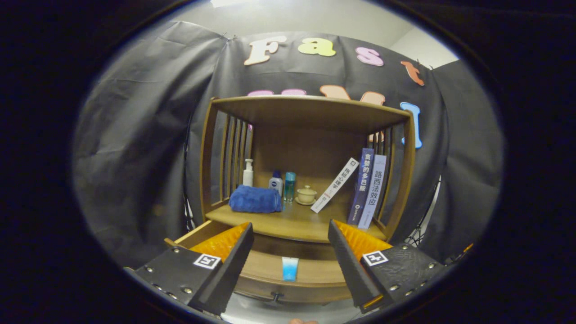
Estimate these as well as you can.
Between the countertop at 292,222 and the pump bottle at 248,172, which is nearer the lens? the countertop
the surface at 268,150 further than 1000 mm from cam no
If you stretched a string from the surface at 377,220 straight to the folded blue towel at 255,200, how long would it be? 393 mm
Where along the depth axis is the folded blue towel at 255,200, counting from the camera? 438 mm
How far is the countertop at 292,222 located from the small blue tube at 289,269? 162 mm
